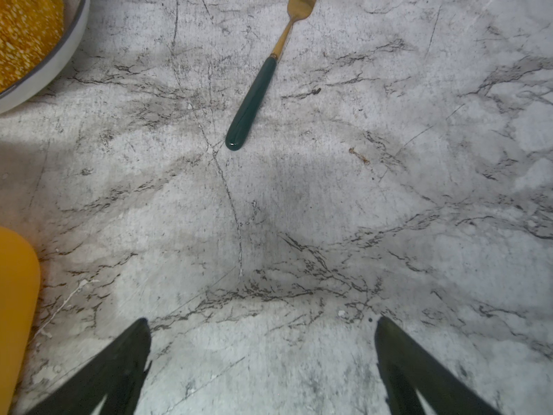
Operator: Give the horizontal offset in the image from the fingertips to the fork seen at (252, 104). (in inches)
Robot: About 0.4 in left.
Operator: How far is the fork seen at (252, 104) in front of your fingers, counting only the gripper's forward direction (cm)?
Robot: Still 13.9 cm.
